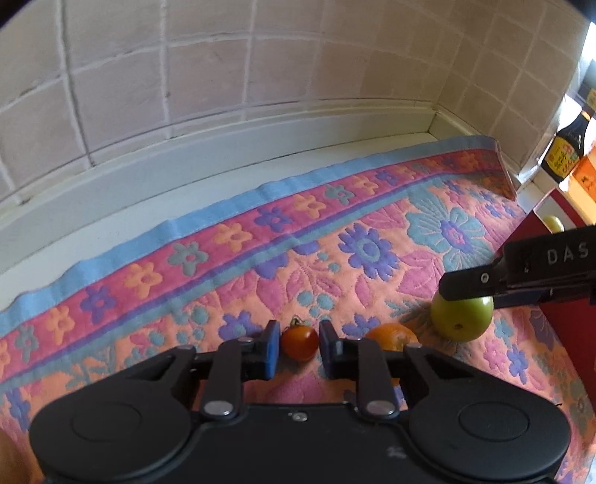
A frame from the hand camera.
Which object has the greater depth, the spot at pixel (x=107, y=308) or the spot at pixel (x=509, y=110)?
The spot at pixel (x=509, y=110).
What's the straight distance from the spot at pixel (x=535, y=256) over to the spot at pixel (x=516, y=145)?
Approx. 38.9 cm.
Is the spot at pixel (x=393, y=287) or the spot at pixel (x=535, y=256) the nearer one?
The spot at pixel (x=535, y=256).
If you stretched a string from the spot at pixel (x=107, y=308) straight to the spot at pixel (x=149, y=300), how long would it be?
Approx. 3.3 cm.
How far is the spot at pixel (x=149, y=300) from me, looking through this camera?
Approx. 16.5 cm.
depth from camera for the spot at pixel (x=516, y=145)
Approx. 31.4 cm.
